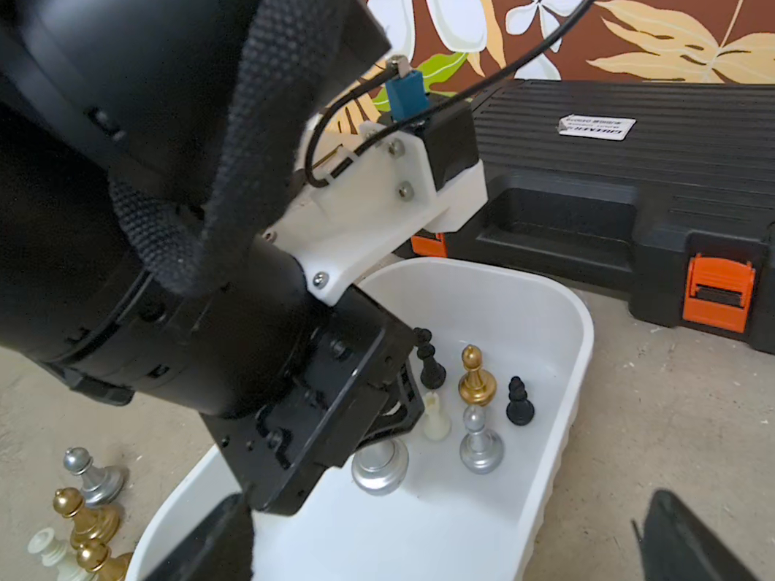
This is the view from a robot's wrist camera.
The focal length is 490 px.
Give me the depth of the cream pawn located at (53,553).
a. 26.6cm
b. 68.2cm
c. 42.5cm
a
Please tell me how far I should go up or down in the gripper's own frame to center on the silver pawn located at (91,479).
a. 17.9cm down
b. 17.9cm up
a
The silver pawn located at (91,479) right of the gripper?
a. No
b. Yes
a
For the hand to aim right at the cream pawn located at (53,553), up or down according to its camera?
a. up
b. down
b
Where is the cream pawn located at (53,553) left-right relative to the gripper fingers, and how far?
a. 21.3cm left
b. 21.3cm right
a
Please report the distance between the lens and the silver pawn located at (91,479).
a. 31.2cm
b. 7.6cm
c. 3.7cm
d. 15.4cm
a
